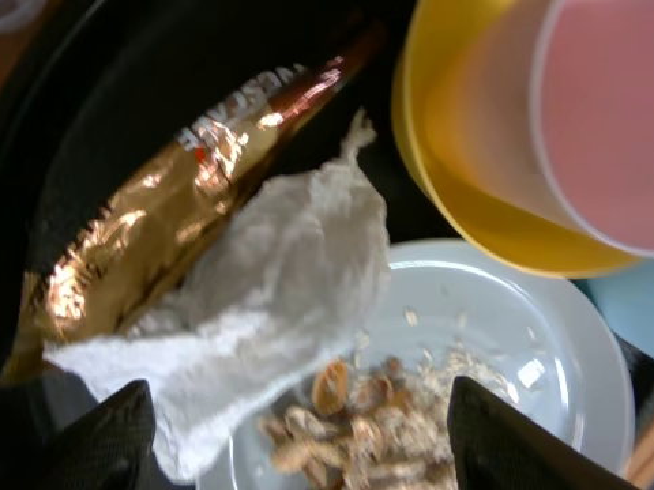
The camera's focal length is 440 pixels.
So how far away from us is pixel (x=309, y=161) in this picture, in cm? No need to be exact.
It's about 17 centimetres away.
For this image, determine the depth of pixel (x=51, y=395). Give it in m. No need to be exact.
0.17 metres or so.
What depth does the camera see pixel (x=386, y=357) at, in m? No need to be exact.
Pixel (x=386, y=357) sits about 0.19 metres away.
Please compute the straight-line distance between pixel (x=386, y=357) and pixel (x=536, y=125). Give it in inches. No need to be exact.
Around 5 inches, point to point.
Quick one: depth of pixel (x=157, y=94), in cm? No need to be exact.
Around 16 centimetres.
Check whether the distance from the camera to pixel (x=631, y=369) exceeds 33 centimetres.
No
